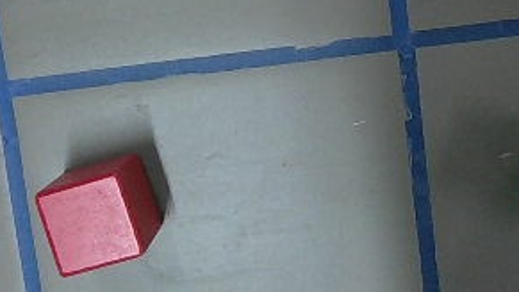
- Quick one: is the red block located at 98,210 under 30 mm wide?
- no
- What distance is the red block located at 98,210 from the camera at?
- Approximately 444 mm.
